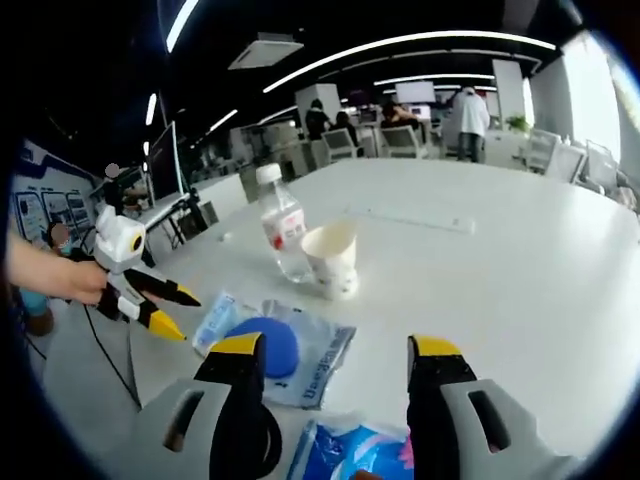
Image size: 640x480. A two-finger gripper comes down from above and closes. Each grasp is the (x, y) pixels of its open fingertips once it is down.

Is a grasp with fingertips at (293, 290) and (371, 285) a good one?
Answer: No

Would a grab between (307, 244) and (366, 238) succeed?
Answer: No

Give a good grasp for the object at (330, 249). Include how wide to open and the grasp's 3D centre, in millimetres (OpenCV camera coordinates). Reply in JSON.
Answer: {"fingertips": [[302, 273], [364, 249]], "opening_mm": 86, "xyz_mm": [3, 22, 271]}

